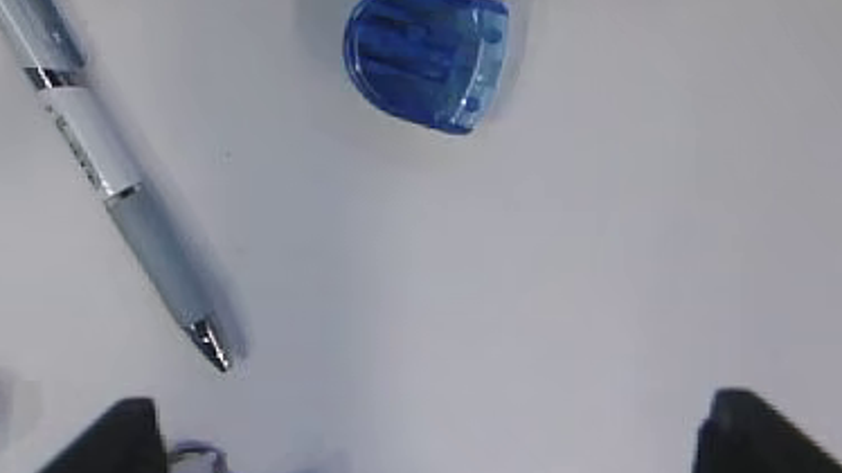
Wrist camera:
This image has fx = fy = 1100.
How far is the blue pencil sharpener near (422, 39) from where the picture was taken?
roughly 11.1 inches
